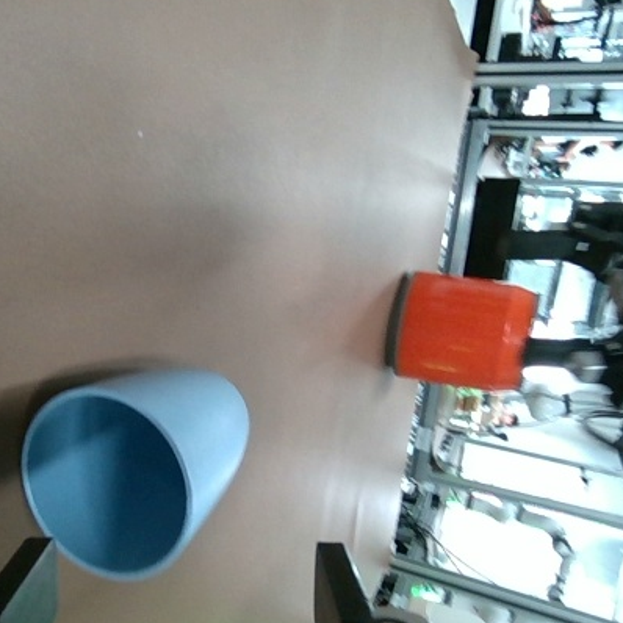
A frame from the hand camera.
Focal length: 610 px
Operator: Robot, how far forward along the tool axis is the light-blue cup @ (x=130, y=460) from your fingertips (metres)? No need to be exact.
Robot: 0.15
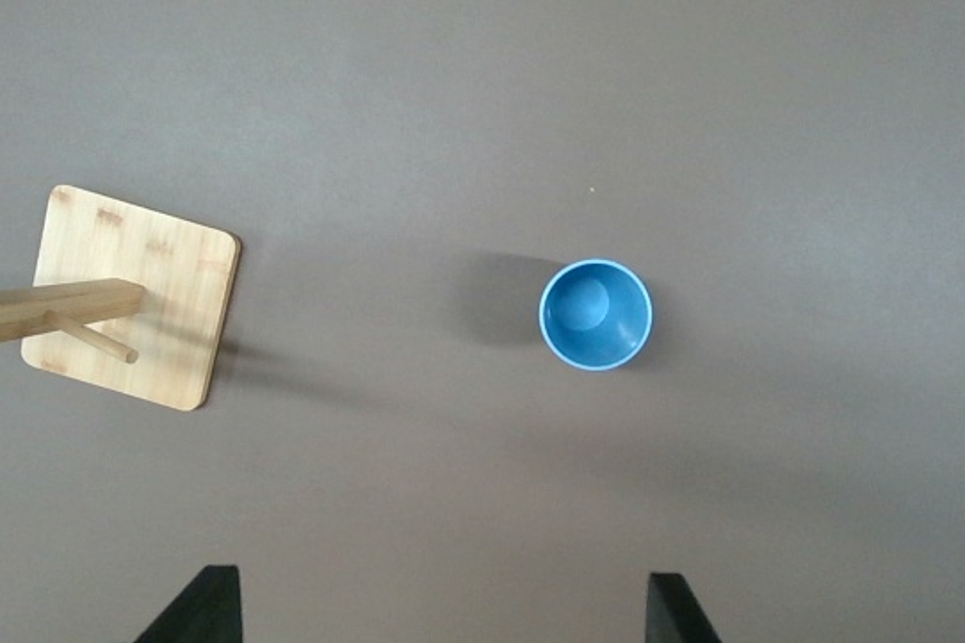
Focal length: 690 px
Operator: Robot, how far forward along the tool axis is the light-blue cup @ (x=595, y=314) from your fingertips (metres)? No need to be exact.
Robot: 0.42
